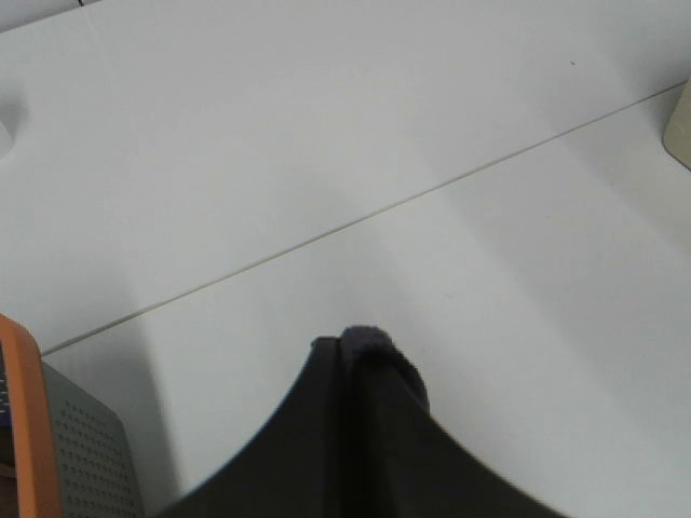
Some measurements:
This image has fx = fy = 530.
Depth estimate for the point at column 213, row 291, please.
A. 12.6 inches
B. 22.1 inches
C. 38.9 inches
B. 22.1 inches
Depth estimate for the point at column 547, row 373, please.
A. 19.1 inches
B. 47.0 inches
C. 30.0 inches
A. 19.1 inches
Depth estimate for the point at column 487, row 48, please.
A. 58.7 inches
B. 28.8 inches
B. 28.8 inches
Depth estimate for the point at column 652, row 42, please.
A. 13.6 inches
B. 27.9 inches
B. 27.9 inches
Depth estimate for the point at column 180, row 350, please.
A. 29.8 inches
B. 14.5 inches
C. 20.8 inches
C. 20.8 inches
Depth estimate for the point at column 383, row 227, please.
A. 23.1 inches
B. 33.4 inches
A. 23.1 inches
